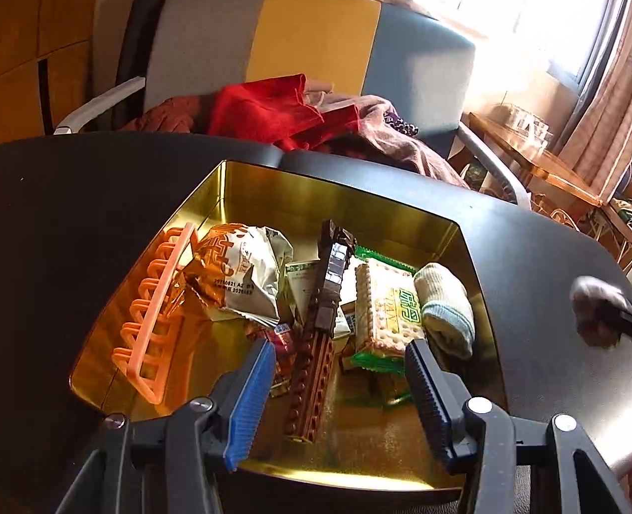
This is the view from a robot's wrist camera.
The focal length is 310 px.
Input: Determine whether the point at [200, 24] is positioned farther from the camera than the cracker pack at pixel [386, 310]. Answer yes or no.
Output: Yes.
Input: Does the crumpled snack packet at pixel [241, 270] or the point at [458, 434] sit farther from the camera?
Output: The crumpled snack packet at pixel [241, 270].
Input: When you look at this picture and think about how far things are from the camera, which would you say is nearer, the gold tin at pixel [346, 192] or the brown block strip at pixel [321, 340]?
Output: The brown block strip.
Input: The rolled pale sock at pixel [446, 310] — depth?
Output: 20.6 centimetres.
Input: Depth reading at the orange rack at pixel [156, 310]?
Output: 17.3 centimetres.
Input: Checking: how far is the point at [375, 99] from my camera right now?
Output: 69.9 centimetres.
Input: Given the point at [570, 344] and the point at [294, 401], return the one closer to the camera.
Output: The point at [294, 401].
